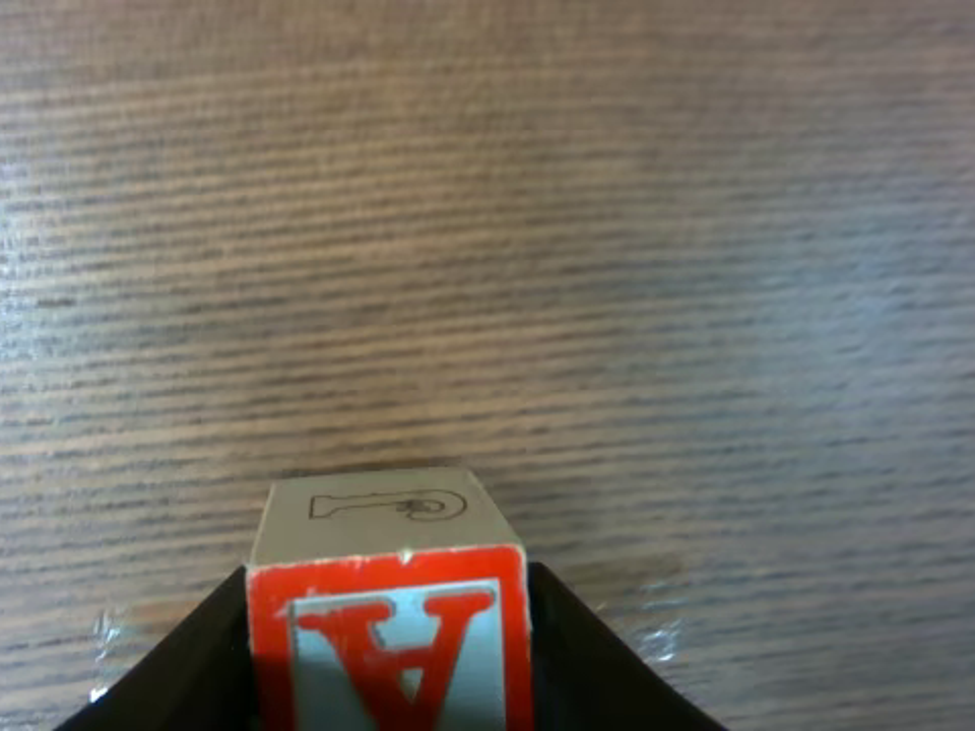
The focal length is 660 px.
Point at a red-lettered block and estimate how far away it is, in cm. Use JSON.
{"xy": [388, 559], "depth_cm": 6.9}
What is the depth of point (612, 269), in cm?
9.8
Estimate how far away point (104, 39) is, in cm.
8.8
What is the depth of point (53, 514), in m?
0.095
